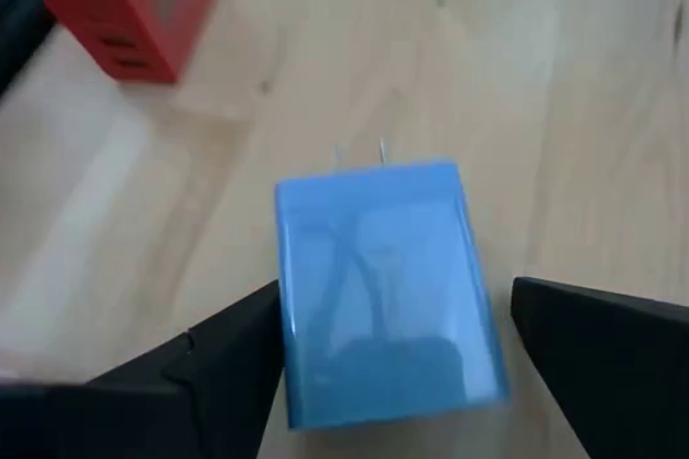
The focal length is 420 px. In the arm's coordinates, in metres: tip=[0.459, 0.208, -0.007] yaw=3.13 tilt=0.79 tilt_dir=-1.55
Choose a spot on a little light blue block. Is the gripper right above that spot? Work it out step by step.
Little light blue block: at (393, 346)
Spot straight below the gripper: (408, 298)
Gap right in the picture ≈ -0.005 m
Gap up in the picture ≈ -0.016 m
Picture right, in the arm's axes = (cos(yaw), sin(yaw)) = (cos(3.13), sin(3.13)) = (-1.000, 0.012)
Picture up, in the arm's axes = (-sin(yaw), cos(yaw)) = (-0.012, -1.000)
Move = gap right × picture right + gap up × picture up = -0.005 × (-1.000, 0.012) + (-0.016) × (-0.012, -1.000) = (0.005, 0.016) m
Goal = tip + move = (0.459, 0.208) + (0.005, 0.016) = (0.464, 0.224) m
Distance to move = √(0.005² + 0.016²) = 0.017 m
Lined up (within 0.02 m)? 0.017 < 0.02, so yes
